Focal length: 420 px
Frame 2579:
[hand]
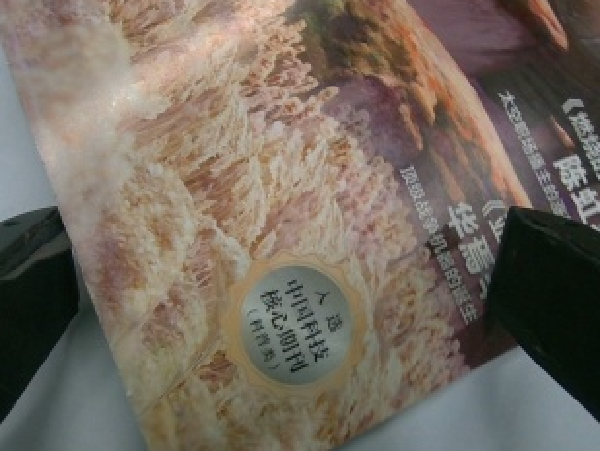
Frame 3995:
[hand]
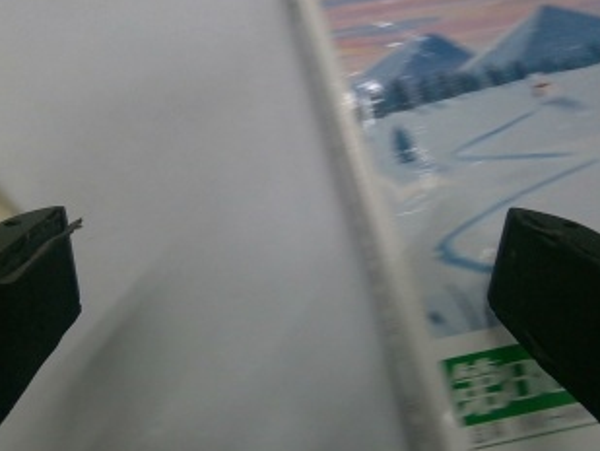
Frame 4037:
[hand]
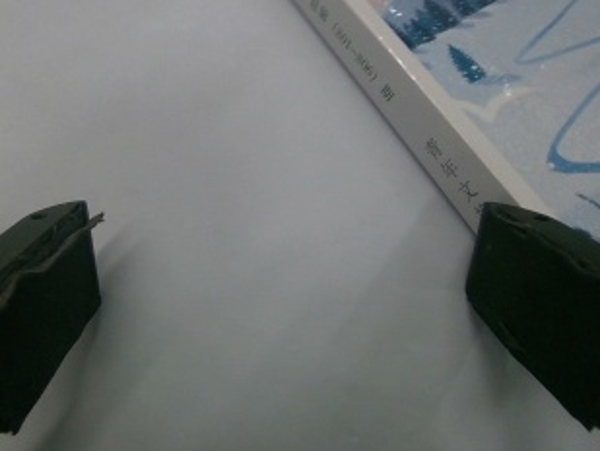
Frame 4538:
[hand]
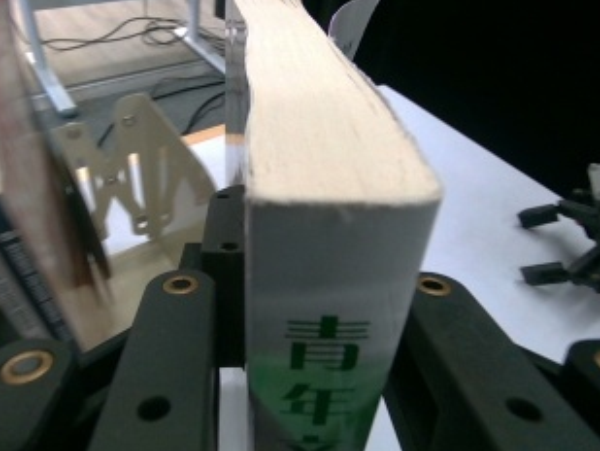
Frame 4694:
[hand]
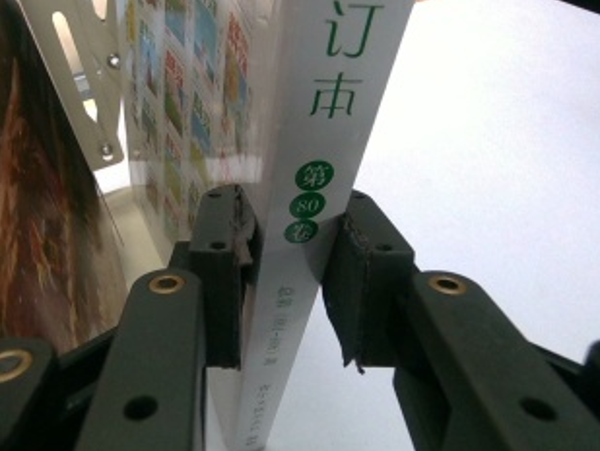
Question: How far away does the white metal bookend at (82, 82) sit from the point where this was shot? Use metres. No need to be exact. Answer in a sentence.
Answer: It's roughly 0.24 meters from the lens.

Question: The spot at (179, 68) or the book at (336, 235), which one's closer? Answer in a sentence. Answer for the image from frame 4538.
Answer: The book at (336, 235) is nearer the lens.

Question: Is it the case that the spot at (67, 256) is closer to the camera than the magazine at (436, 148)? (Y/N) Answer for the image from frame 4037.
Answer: Y.

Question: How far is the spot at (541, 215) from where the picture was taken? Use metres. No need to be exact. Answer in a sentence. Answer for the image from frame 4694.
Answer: Its depth is about 0.30 meters.

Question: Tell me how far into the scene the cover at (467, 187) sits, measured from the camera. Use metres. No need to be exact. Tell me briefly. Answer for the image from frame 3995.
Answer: About 0.14 meters.

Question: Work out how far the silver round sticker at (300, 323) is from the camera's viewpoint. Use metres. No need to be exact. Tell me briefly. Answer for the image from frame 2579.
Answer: Estimated at 0.09 meters.

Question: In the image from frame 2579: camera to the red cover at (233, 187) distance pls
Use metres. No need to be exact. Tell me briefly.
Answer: Close to 0.09 meters.

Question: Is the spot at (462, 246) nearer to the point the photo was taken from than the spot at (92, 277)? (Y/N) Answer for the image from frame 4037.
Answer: N.

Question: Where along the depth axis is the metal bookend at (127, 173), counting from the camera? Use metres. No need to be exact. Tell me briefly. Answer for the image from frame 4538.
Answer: Roughly 0.35 meters.

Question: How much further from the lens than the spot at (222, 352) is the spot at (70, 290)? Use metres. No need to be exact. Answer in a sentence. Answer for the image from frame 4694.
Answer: It's 0.06 meters deeper.

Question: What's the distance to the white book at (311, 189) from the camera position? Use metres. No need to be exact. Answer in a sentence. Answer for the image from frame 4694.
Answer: It's about 0.09 meters away.

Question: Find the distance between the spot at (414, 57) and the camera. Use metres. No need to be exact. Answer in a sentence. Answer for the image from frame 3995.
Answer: It's roughly 0.15 meters from the lens.

